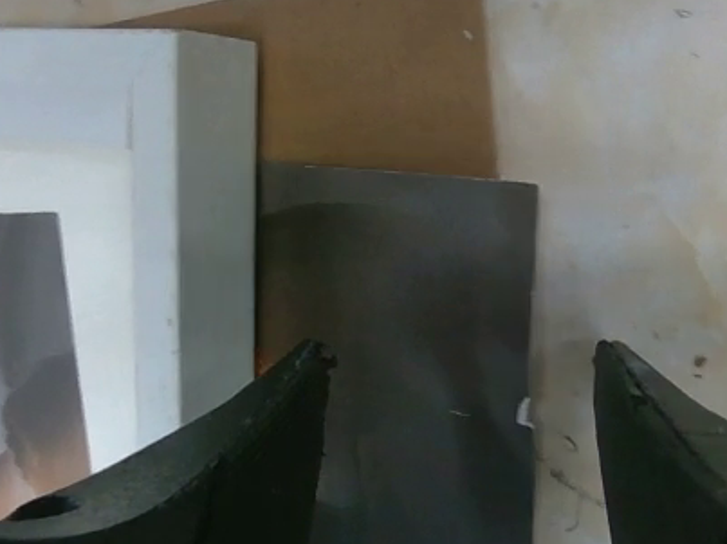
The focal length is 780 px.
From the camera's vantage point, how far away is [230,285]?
171 mm

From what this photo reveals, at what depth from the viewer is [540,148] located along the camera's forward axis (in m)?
0.149

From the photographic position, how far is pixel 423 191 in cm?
16.0

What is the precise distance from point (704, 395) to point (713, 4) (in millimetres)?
72

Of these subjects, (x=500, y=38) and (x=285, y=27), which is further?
(x=285, y=27)

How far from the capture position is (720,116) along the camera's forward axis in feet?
0.434

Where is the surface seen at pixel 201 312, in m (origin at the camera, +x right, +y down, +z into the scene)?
(-0.032, 0.008, 0.163)

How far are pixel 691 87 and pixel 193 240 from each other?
0.326ft

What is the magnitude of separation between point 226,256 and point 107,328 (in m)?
0.054

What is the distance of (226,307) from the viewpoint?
0.559 feet

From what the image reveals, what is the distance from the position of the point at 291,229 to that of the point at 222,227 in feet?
0.054

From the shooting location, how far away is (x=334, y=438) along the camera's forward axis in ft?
0.594

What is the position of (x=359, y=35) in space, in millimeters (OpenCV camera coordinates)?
(0, -49, 162)

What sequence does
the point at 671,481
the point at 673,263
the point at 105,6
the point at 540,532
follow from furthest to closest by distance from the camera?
1. the point at 105,6
2. the point at 540,532
3. the point at 673,263
4. the point at 671,481

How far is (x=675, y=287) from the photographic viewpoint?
0.141 m

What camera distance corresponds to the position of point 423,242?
162 mm

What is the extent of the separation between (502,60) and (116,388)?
0.128m

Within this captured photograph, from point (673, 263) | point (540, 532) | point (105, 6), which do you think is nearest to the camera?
point (673, 263)

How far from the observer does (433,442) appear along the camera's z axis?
16.9cm

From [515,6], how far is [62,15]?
0.116 m

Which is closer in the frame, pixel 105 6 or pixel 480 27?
pixel 480 27

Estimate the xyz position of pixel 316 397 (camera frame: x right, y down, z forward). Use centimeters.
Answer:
(-0.8, 2.2, 13.7)

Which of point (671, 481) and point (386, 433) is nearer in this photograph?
point (671, 481)
